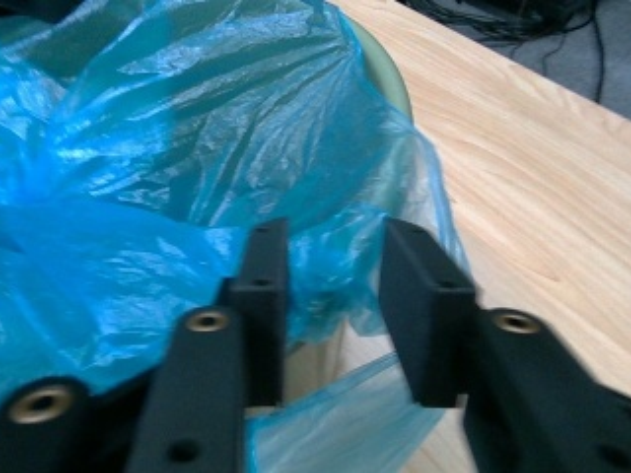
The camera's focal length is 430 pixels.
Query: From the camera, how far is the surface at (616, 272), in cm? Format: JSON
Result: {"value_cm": 32.5}
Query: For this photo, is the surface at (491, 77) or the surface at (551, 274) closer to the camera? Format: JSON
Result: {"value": "surface at (551, 274)"}
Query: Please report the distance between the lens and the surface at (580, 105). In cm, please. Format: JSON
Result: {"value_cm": 42.9}
